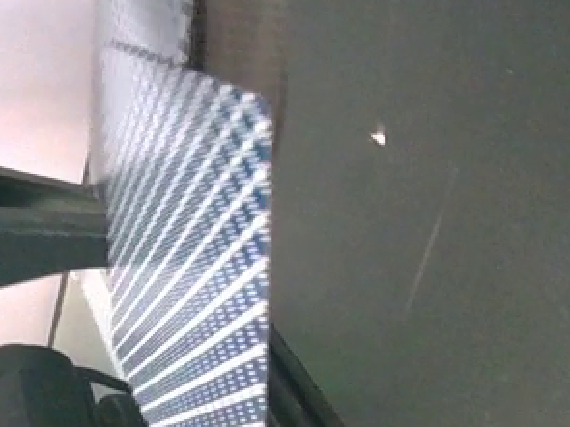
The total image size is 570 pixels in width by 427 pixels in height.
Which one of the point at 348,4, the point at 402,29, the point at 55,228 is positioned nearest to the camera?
the point at 55,228

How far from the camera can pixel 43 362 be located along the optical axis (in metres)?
0.338

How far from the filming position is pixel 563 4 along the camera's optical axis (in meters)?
0.242

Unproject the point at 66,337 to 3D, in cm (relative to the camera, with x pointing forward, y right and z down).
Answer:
(65.7, -19.6, 11.1)

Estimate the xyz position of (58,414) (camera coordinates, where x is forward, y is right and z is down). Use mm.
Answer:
(320, -100, 89)

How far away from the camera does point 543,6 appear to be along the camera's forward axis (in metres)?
0.248

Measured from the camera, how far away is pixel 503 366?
9.91 inches

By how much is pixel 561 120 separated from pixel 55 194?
151 millimetres

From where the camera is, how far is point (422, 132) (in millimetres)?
291

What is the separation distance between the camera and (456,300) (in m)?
0.271

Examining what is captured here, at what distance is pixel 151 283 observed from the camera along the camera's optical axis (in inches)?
4.85

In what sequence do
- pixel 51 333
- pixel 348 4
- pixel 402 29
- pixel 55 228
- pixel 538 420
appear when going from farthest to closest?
pixel 51 333
pixel 348 4
pixel 402 29
pixel 538 420
pixel 55 228

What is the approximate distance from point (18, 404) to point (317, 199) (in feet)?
0.528

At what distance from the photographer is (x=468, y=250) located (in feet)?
0.878

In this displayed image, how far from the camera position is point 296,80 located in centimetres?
36.4

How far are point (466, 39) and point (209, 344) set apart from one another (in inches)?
8.07

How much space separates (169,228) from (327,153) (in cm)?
23.5

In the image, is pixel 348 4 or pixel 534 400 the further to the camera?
pixel 348 4

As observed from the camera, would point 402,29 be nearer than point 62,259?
No

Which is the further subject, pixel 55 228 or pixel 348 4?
pixel 348 4

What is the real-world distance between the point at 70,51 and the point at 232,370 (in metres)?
0.521

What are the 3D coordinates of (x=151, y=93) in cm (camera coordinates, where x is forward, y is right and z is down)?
(12.0, -2.1, -1.9)

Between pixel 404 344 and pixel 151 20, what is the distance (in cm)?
19.8
